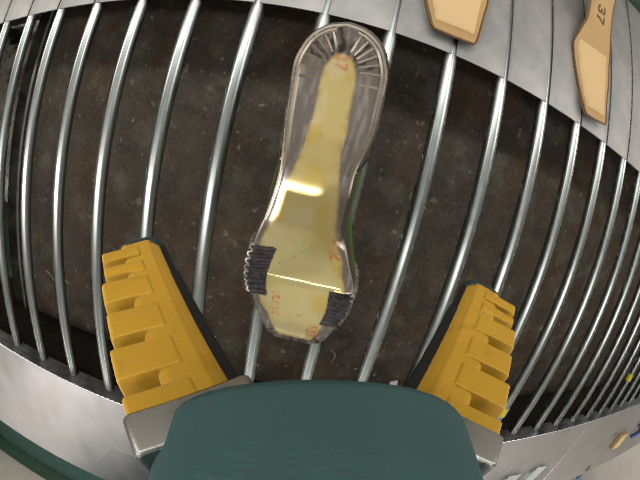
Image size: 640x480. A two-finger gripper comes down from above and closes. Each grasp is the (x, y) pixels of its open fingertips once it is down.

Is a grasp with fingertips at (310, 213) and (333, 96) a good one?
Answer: No

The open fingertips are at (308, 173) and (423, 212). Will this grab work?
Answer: No

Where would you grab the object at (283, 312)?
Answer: [[249, 203], [363, 212]]

